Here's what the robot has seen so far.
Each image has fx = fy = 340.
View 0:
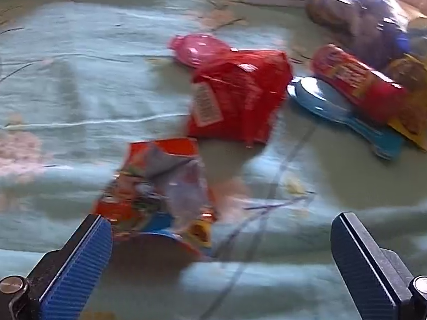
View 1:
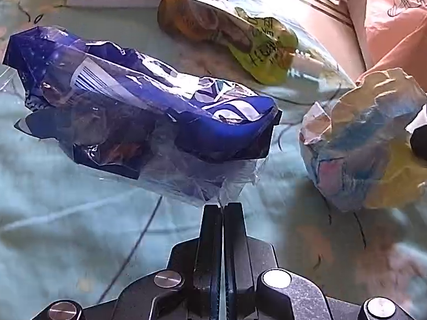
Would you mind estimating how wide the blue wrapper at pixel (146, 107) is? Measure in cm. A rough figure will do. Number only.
4
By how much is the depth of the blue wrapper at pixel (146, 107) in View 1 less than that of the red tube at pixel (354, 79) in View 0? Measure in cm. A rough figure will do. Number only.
15
